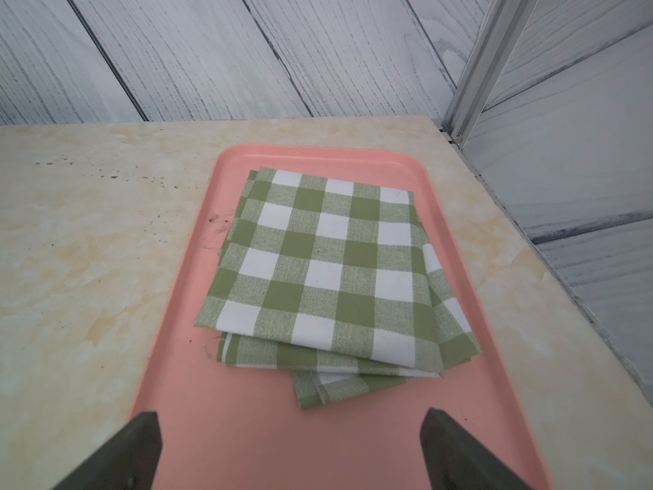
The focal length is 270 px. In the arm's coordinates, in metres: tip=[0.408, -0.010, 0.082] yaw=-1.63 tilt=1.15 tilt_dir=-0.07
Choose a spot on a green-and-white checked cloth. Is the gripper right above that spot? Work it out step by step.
Green-and-white checked cloth: pixel (327, 279)
Going straight down, the gripper lands at: (291, 444)
Gap right in the picture ≈ 0.024 m
Gap up in the picture ≈ 0.089 m
Picture right, in the arm's axes = (cos(yaw), sin(yaw)) = (cos(-1.63), sin(-1.63)) = (-0.059, -0.998)
Picture up, in the arm's axes = (-sin(yaw), cos(yaw)) = (0.998, -0.059)
Move = gap right · picture right + gap up · picture up = 0.024 · (-0.059, -0.998) + 0.089 · (0.998, -0.059) = (0.087, -0.029) m
New position = tip + move = (0.408, -0.010) + (0.087, -0.029) = (0.495, -0.039) m
Distance to move = √(0.087² + (-0.029)²) = 0.092 m
Lined up (within 0.02 m)? 0.092 ≥ 0.02, so no
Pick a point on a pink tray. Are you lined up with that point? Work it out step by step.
Pink tray: pixel (240, 437)
Going straight down, the gripper lands at: (291, 444)
Gap right in the picture ≈ -0.028 m
Gap up in the picture ≈ 0.002 m
Picture right, in the arm's axes = (cos(yaw), sin(yaw)) = (cos(-1.63), sin(-1.63)) = (-0.059, -0.998)
Picture up, in the arm's axes = (-sin(yaw), cos(yaw)) = (0.998, -0.059)
Move = gap right · picture right + gap up · picture up = -0.028 · (-0.059, -0.998) + 0.002 · (0.998, -0.059) = (0.004, 0.028) m
New position = tip + move = (0.408, -0.010) + (0.004, 0.028) = (0.412, 0.018) m
Distance to move = √(0.004² + 0.028²) = 0.028 m
Lined up (within 0.02 m)? 0.028 ≥ 0.02, so no
